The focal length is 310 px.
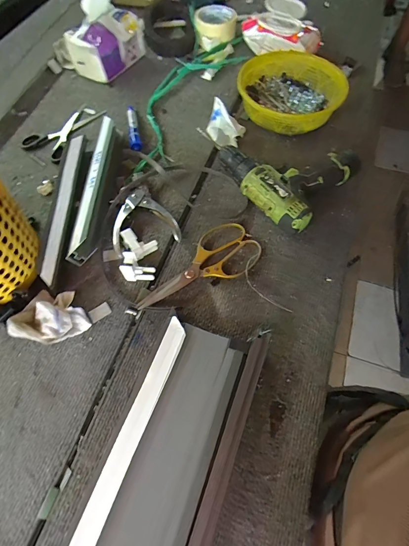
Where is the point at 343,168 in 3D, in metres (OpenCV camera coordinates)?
(0.228, -0.172, 0.509)

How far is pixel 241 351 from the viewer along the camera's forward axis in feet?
1.26

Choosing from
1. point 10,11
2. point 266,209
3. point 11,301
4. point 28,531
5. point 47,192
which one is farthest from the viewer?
point 10,11

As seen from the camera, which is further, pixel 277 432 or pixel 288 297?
pixel 288 297

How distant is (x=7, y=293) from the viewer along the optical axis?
1.332ft

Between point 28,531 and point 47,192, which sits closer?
point 28,531

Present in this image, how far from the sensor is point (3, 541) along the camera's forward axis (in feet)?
1.05

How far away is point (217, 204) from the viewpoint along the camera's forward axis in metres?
0.53

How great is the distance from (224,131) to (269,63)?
0.20 metres

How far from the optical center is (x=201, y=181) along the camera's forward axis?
0.55 metres

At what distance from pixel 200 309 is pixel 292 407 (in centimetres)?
17.0

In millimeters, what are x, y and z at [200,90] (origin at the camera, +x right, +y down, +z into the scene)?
(-8, -398, 678)

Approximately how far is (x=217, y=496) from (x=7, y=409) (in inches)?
10.51

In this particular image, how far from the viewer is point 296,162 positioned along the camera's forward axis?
1.923 ft

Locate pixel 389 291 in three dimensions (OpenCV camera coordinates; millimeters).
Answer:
(995, 99, 1663)

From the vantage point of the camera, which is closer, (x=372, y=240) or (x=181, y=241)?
(x=181, y=241)

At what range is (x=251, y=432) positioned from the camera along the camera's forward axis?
1.204ft

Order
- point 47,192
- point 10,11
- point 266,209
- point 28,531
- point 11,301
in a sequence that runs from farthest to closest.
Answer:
1. point 10,11
2. point 47,192
3. point 266,209
4. point 11,301
5. point 28,531

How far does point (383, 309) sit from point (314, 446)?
148.1cm

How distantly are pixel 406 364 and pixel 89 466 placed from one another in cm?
155.4

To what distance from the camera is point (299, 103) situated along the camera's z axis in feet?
2.07

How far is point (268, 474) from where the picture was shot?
0.35m

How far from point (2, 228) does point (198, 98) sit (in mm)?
499
